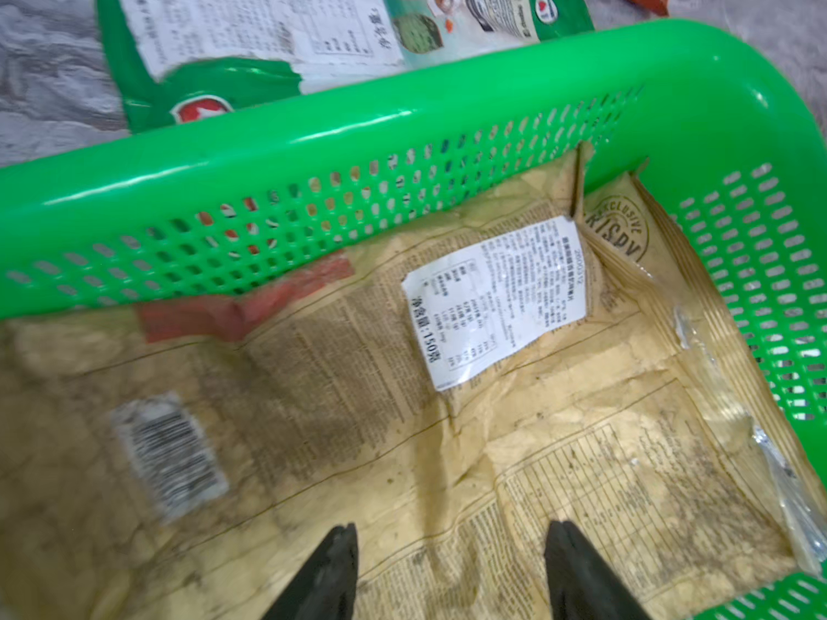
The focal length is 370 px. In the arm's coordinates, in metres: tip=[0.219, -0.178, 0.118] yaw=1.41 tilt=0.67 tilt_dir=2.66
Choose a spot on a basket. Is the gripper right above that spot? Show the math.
Basket: pixel (334, 144)
Spot straight below the gripper: (414, 477)
Error right in the picture ~ -0.034 m
Error up in the picture ~ 0.105 m
Picture right, in the arm's axes = (cos(yaw), sin(yaw)) = (cos(1.41), sin(1.41)) = (0.160, 0.987)
Picture up, in the arm's axes = (-sin(yaw), cos(yaw)) = (-0.987, 0.160)
Move = error right * picture right + error up * picture up = -0.034 * (0.160, 0.987) + 0.105 * (-0.987, 0.160) = (-0.109, -0.017) m
Target = tip + move = (0.219, -0.178) + (-0.109, -0.017) = (0.110, -0.195) m
Distance to move = sqrt((-0.109)**2 + (-0.017)**2) = 0.110 m
Lined up (within 0.02 m)? 0.110 >= 0.02, so no
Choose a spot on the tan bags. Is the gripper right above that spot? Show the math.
Tan bags: pixel (505, 446)
Spot straight below the gripper: (414, 477)
Error right in the picture ~ 0.041 m
Error up in the picture ~ 0.011 m
Picture right, in the arm's axes = (cos(yaw), sin(yaw)) = (cos(1.41), sin(1.41)) = (0.160, 0.987)
Picture up, in the arm's axes = (-sin(yaw), cos(yaw)) = (-0.987, 0.160)
Move = error right * picture right + error up * picture up = 0.041 * (0.160, 0.987) + 0.011 * (-0.987, 0.160) = (-0.004, 0.042) m
Target = tip + move = (0.219, -0.178) + (-0.004, 0.042) = (0.215, -0.136) m
Distance to move = sqrt((-0.004)**2 + 0.042**2) = 0.042 m
Lined up (within 0.02 m)? 0.042 >= 0.02, so no
